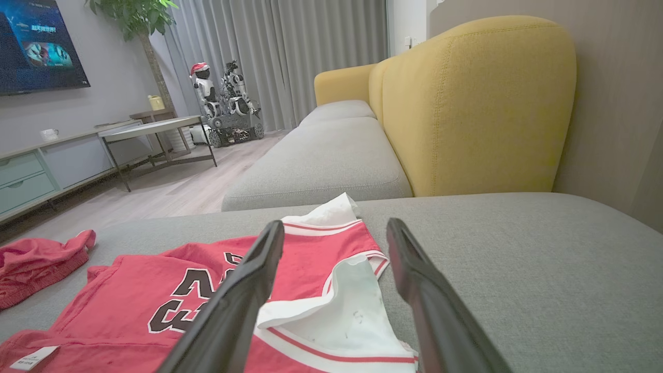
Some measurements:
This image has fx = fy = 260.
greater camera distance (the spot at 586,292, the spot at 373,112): the spot at 373,112
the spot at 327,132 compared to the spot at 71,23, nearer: the spot at 327,132
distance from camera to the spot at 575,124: 53 cm
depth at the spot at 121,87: 273 cm
